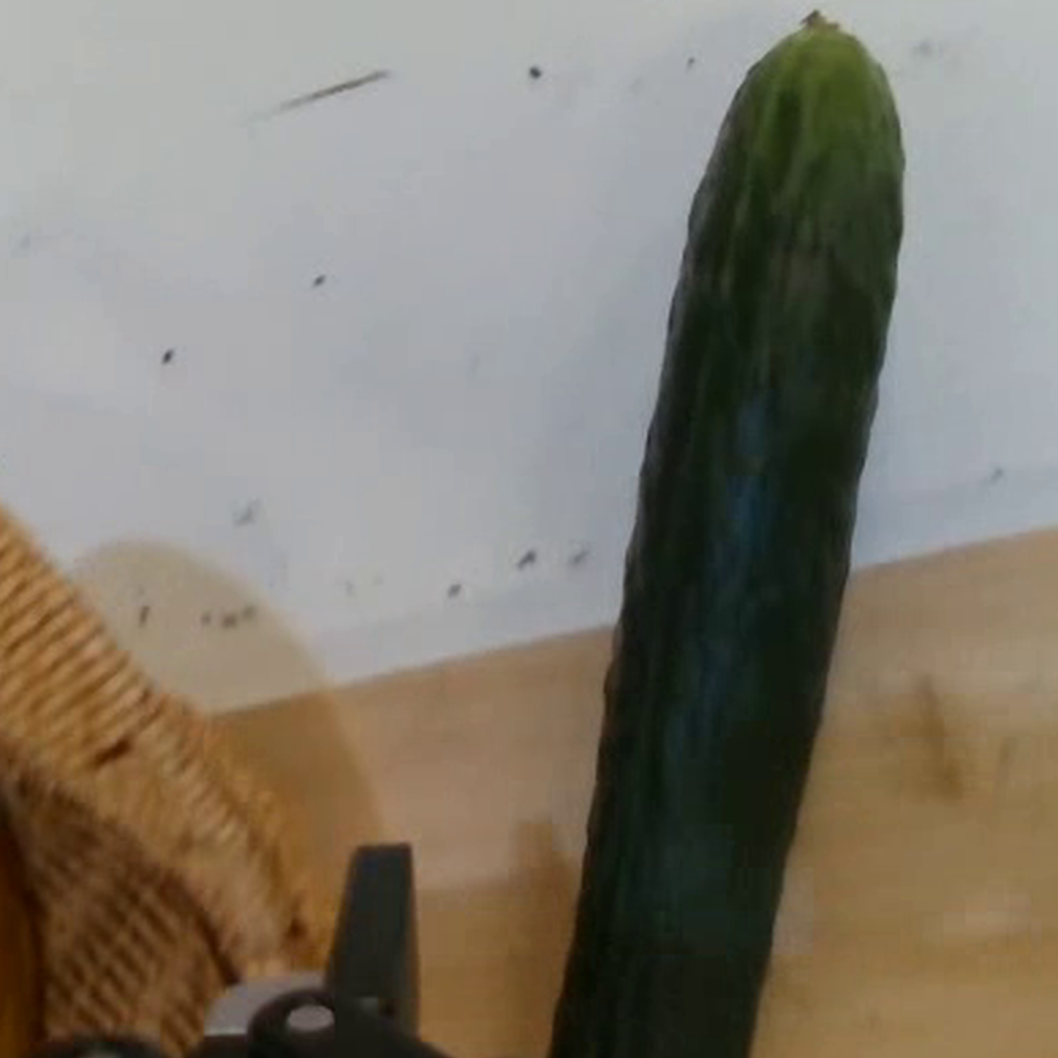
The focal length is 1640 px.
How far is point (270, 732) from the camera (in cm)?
35.4
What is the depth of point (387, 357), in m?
0.372
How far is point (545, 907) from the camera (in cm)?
32.8
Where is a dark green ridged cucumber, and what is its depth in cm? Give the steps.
Location: (732, 580)
Opposite edges: (625, 568), (840, 604)
Span in the image = sqrt((840 - 625)^2 + (604 - 568)^2) = 218 px
Physical span ≈ 3.8 cm
Distance from the camera = focal length * physical span / span in the image = 1640 * 3.8 / 218 = 28.6 cm
